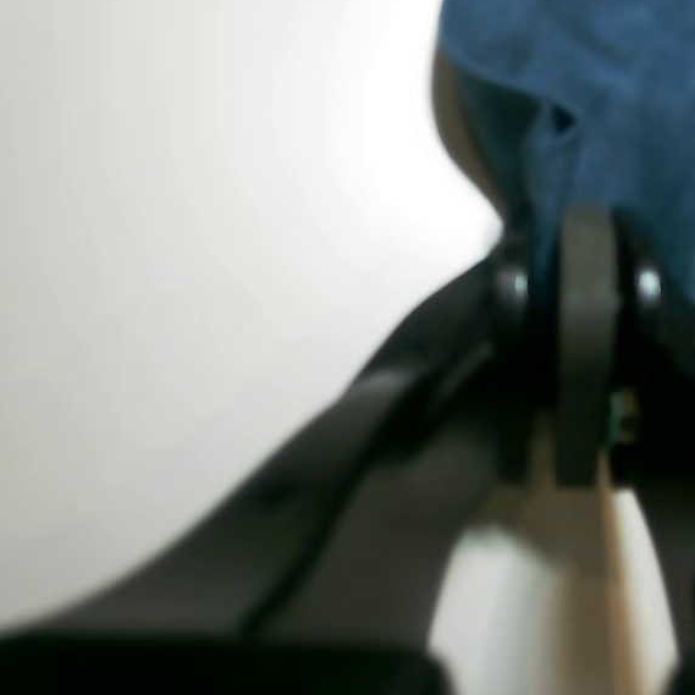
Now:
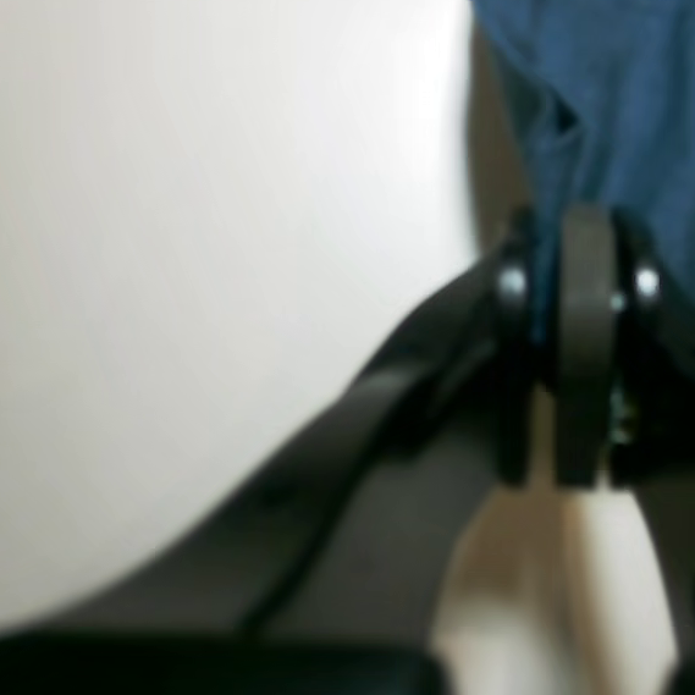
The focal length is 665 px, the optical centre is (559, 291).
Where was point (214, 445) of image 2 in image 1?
hidden
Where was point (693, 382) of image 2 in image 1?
on the gripper
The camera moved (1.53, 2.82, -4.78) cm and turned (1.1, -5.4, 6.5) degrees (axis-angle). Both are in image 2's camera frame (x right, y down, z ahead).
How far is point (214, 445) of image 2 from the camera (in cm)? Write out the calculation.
Same point in image 1: hidden, so can't triangulate
Estimated depth ≈ 14.2 cm
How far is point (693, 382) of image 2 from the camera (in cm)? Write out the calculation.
Same point in image 1: it moves with the camera, so can't triangulate
Estimated depth ≈ 8.1 cm
